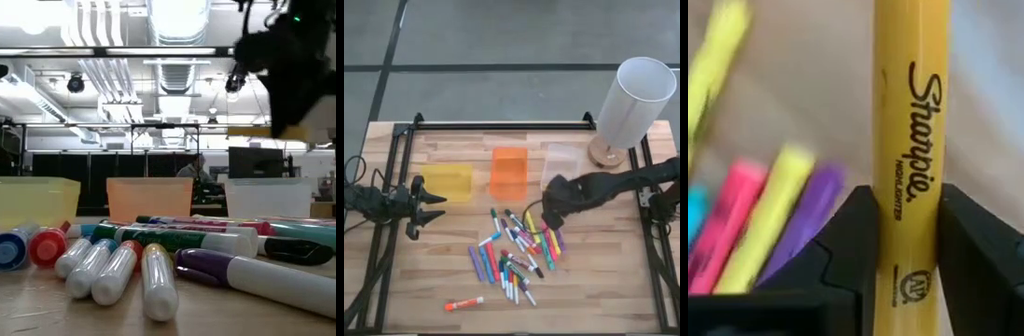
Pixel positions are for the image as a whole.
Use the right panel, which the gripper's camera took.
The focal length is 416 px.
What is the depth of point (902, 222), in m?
0.092
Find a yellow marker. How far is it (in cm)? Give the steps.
Location: (912, 102)
Edges: (872, 139), (944, 140)
Apparent size = sqrt((944 - 872)^2 + (140 - 139)^2) = 72 px
Real size ≈ 1.6 cm
Distance from the camera = focal length * real size / apparent size = 416 * 1.6 / 72 = 9.2 cm
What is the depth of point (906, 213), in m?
0.091
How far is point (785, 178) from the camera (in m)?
0.200
